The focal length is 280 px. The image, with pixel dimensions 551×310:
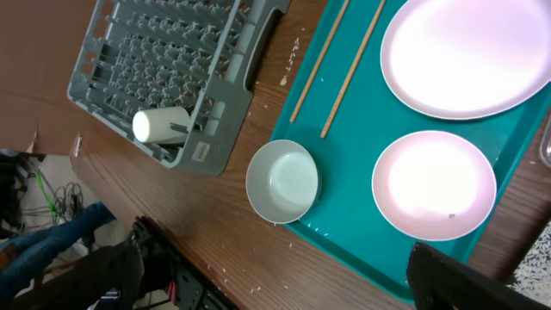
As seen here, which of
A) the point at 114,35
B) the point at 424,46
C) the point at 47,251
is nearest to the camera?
the point at 424,46

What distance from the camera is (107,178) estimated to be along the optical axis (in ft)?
2.434

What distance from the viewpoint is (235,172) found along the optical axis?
1.682 feet

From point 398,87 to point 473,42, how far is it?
0.096m

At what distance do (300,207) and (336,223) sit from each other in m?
0.058

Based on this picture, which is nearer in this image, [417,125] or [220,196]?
[417,125]

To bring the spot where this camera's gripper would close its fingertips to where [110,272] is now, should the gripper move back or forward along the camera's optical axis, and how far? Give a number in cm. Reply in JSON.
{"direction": "back", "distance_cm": 1.7}

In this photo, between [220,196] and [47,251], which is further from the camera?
[47,251]

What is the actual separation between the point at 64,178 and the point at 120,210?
8.052ft

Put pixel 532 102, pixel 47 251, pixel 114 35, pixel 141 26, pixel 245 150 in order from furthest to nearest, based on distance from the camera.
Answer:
pixel 47 251, pixel 114 35, pixel 141 26, pixel 245 150, pixel 532 102

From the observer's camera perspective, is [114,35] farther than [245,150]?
Yes

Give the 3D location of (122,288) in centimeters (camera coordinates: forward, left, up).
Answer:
(8.5, 4.6, -4.1)

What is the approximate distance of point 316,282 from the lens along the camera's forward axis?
405 mm

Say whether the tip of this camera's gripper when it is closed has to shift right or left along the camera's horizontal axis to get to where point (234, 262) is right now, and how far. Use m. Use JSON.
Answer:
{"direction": "left", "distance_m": 0.067}

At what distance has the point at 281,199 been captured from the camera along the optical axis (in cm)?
44.5

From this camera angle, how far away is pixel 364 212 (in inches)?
15.00

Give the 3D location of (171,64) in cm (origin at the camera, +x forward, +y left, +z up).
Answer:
(61.7, 22.5, 19.9)

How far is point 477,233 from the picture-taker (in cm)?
30.2

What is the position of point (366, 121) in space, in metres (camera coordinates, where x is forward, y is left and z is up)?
(0.396, -0.132, 0.045)

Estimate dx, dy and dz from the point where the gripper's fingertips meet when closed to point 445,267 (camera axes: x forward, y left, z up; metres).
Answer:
(-0.020, -0.047, 0.004)

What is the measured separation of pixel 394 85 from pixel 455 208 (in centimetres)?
16.7

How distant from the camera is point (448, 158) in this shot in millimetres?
318

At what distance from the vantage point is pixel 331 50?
0.439m

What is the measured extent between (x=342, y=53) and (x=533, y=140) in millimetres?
259

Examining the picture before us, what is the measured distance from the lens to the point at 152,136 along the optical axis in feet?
1.631

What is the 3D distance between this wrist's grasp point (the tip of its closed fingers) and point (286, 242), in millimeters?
360

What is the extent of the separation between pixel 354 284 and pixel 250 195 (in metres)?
0.191
